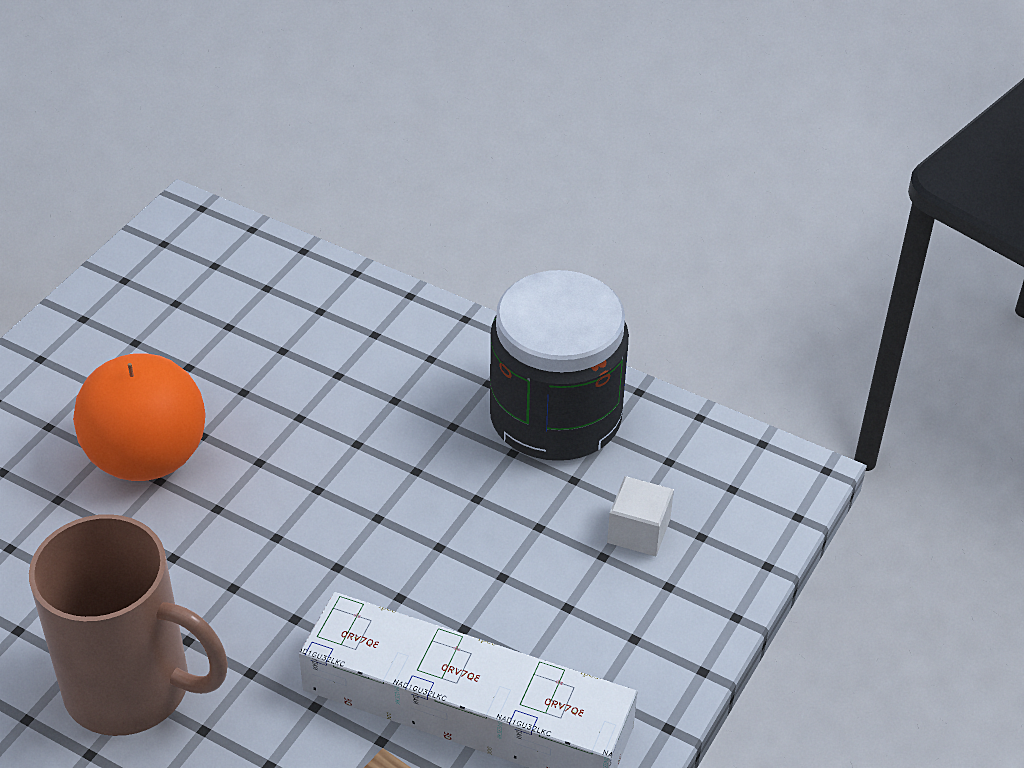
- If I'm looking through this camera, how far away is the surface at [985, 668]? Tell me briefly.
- 83 inches.
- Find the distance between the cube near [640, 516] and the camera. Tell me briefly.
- I'd estimate 45 inches.
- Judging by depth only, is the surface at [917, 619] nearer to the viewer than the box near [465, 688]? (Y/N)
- N
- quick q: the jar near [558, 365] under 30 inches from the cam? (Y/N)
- N
